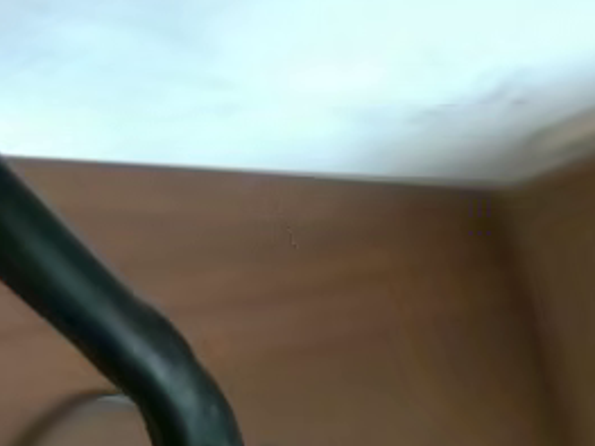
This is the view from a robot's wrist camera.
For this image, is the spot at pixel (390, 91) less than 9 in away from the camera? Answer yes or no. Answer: no
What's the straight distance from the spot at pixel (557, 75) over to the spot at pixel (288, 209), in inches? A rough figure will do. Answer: 10
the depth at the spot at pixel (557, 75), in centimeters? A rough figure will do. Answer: 64
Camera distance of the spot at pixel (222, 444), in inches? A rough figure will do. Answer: 3
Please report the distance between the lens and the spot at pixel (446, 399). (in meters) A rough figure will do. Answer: 0.80
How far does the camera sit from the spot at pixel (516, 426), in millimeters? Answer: 905
